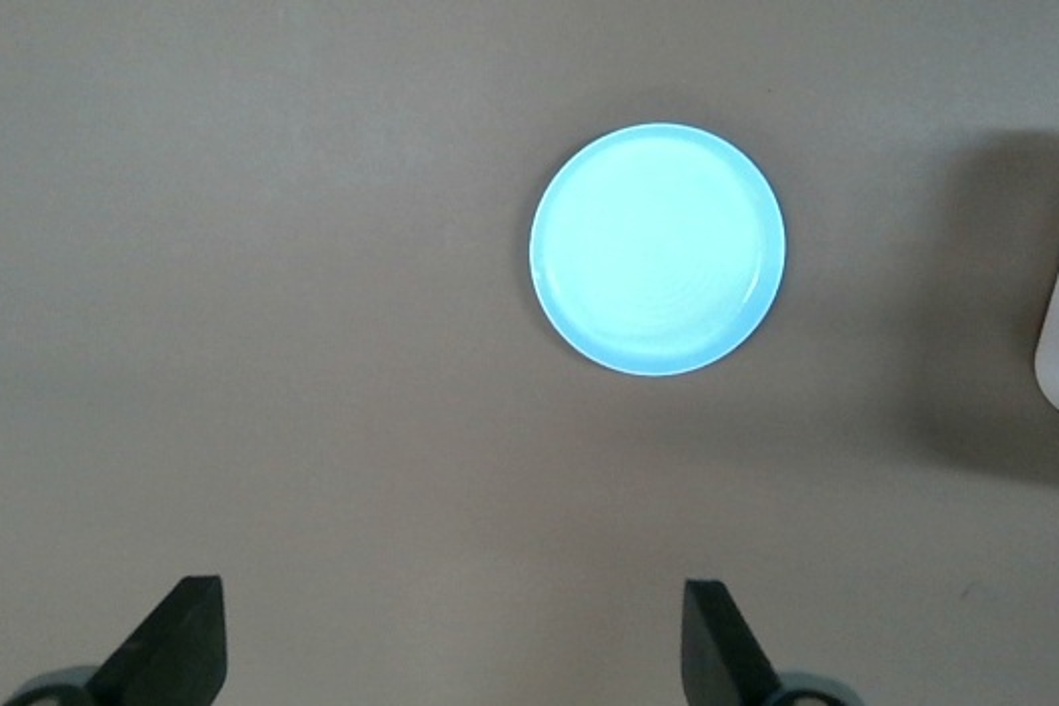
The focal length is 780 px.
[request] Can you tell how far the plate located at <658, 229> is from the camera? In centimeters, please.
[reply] 58.2 cm
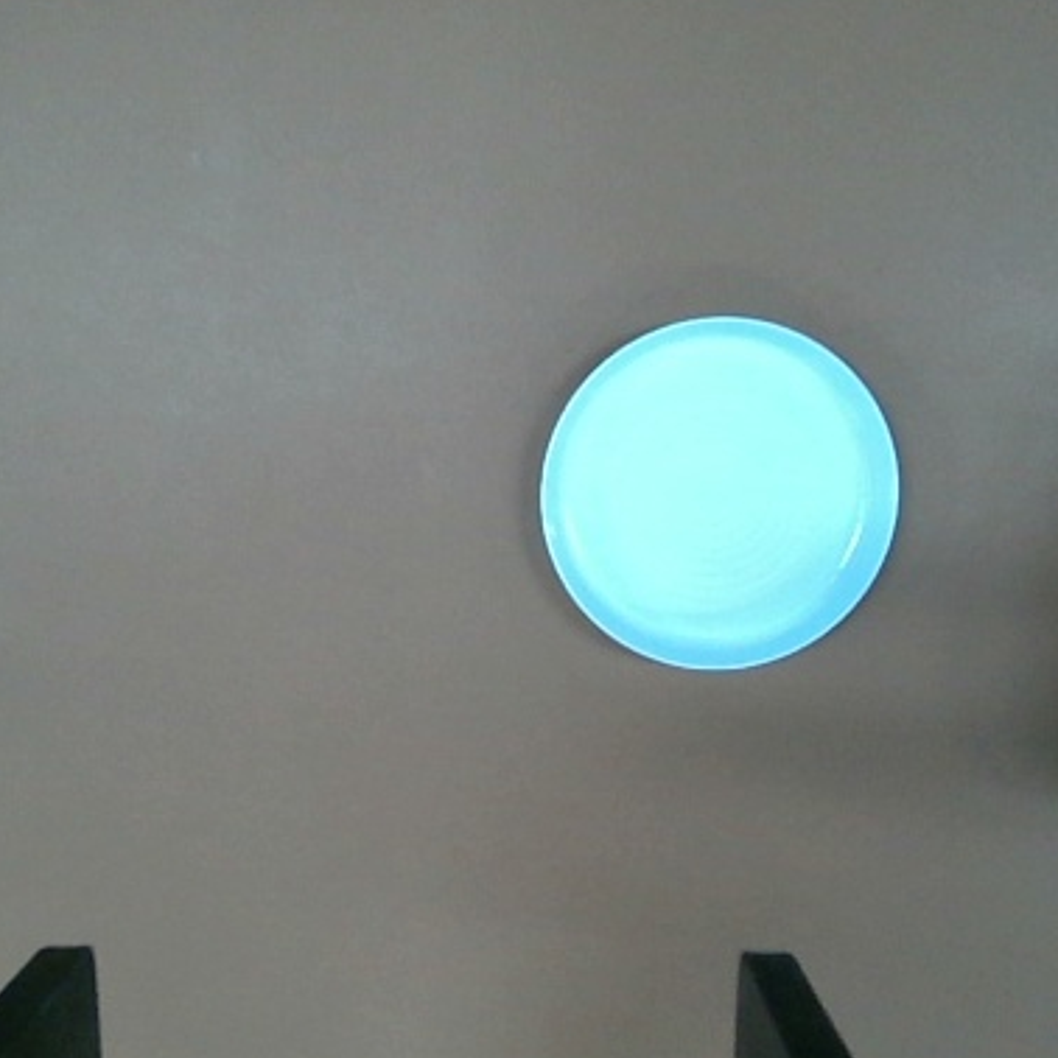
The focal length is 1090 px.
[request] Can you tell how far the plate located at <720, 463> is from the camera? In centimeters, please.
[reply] 58.0 cm
